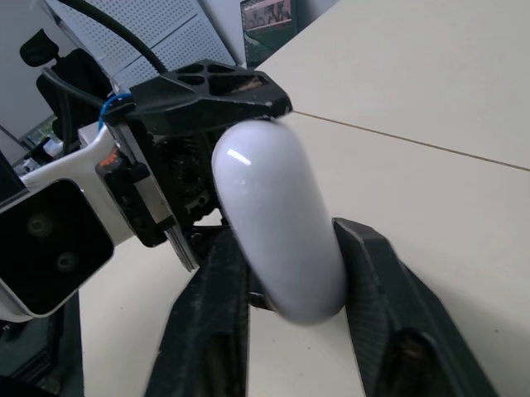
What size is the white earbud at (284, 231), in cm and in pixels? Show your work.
Real size ≈ 4.8 cm
Endpoints: (241, 123), (320, 321)
Size in the image = √((320 − 241)² + (321 − 123)²) = 213 px
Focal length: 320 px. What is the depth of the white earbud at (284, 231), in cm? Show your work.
Distance = focal length × real size / size in the image = 320 × 4.8 / 213 = 7.2 cm
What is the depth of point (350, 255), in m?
0.076
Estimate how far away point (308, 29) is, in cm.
71.2
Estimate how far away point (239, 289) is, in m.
0.061
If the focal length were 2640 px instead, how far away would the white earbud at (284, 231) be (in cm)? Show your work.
Distance = focal length × real size / size in the image = 2640 × 4.8 / 213 = 59.5 cm
